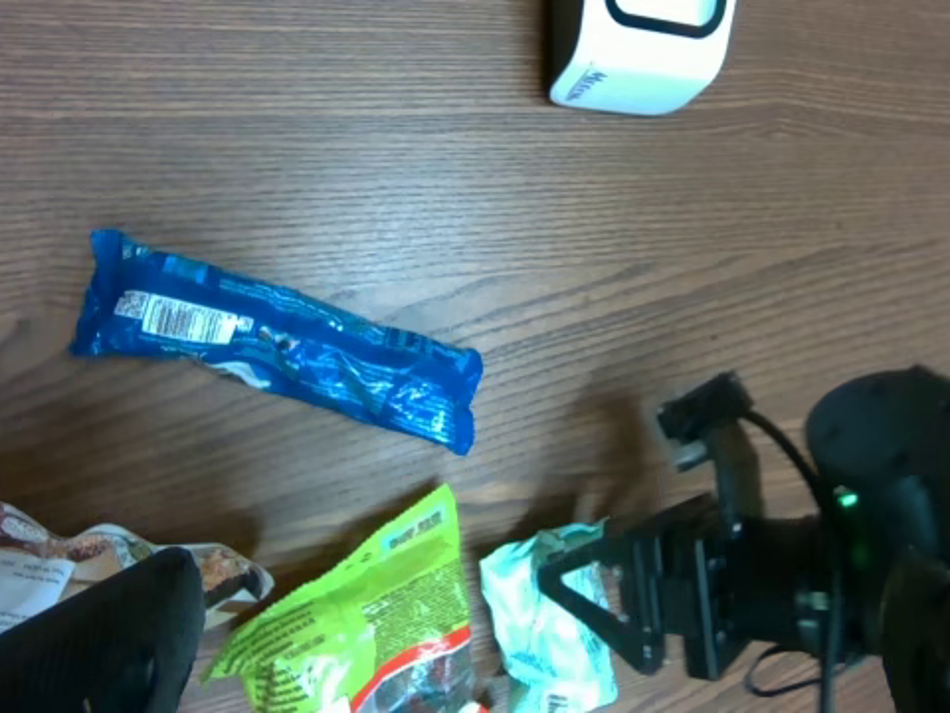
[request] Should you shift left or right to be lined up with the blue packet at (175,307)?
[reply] left
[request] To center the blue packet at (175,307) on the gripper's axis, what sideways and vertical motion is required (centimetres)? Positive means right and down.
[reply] [-15.9, 3.4]
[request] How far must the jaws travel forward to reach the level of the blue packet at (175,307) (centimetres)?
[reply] 19.5
